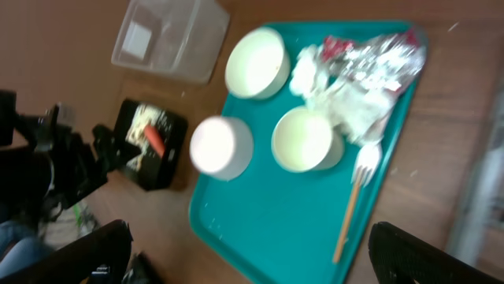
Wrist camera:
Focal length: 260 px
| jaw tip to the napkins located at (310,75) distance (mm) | 328 |
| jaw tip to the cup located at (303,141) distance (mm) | 234 |
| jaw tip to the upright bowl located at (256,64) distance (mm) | 408 |
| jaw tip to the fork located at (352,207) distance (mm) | 273 |
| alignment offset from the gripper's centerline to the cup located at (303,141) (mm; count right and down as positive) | (65, 61) |
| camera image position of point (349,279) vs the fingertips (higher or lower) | lower |
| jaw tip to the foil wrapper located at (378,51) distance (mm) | 302 |
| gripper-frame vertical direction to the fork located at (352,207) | down |
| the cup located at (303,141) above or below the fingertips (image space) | above |
